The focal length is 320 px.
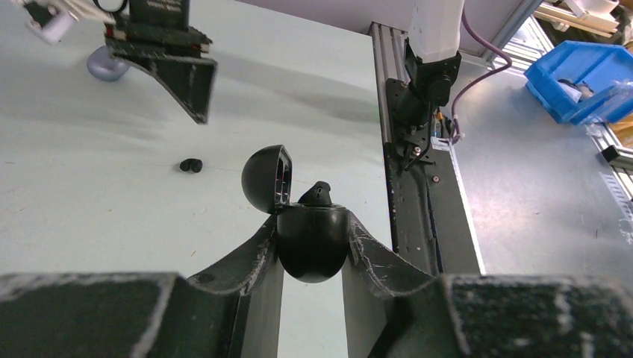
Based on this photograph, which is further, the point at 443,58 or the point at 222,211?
the point at 443,58

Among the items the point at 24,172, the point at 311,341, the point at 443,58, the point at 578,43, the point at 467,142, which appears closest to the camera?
the point at 311,341

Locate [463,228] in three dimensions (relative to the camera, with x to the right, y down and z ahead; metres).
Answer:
(0.211, 0.072, 0.466)

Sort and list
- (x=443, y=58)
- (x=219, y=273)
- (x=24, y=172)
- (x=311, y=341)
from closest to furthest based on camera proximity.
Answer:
1. (x=219, y=273)
2. (x=311, y=341)
3. (x=24, y=172)
4. (x=443, y=58)

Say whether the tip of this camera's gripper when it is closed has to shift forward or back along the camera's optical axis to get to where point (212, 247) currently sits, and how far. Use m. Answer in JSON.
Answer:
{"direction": "forward", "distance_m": 0.217}

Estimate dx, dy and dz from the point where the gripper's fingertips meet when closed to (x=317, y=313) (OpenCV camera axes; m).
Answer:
(0.000, 0.129, 0.204)

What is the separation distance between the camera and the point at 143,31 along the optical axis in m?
0.306

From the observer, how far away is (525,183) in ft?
1.838

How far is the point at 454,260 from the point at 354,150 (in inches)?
8.44

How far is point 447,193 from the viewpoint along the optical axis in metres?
0.498

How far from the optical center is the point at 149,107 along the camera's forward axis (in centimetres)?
45.7

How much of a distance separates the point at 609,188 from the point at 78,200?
869 millimetres

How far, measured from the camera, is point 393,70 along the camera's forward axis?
66.2 centimetres

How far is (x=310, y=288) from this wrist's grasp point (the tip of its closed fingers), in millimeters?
243

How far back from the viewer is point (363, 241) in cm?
10.5

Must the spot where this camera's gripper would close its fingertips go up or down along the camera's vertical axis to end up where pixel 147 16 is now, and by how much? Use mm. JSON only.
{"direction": "up", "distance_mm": 178}

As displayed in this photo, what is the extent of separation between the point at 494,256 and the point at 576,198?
0.255 metres

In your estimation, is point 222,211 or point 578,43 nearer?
point 222,211

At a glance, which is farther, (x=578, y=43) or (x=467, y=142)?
(x=578, y=43)

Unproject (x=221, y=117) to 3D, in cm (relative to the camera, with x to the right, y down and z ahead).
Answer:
(-14.5, -9.2, 47.8)

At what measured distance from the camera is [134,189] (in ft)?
1.252

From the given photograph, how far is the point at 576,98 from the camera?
2.294ft

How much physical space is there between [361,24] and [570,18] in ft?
2.744

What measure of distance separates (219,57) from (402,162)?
0.359 meters

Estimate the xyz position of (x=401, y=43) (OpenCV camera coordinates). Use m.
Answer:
(0.190, -0.310, 0.730)

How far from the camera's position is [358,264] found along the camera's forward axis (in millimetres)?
88

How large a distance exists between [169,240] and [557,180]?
653mm
